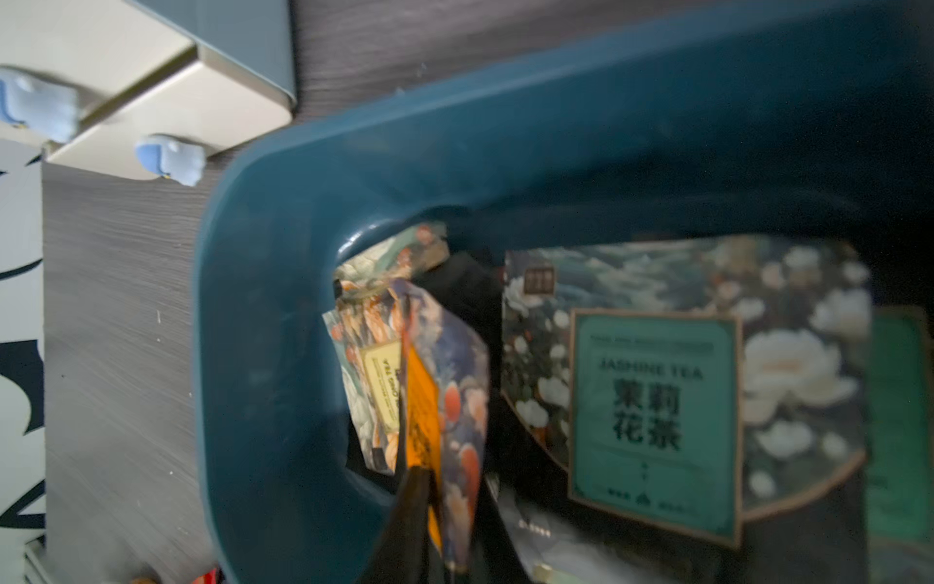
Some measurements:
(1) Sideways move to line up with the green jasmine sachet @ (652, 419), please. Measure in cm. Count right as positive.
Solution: 5.0
